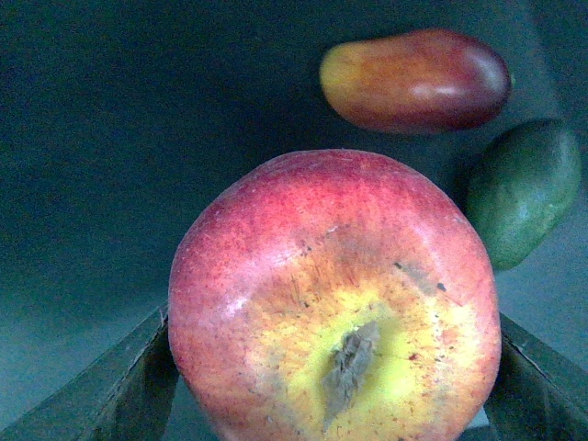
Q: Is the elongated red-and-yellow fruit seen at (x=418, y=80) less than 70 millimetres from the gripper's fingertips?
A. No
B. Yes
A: A
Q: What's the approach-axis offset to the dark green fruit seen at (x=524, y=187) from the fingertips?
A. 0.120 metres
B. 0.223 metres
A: A
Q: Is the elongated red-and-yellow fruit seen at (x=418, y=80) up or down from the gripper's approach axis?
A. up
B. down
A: A
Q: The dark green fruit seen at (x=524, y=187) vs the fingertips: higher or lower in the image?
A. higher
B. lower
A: A
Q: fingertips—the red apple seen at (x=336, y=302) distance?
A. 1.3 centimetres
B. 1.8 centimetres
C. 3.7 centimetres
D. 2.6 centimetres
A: C
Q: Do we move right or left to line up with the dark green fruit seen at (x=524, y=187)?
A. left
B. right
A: B
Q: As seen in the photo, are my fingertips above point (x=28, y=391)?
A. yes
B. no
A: A
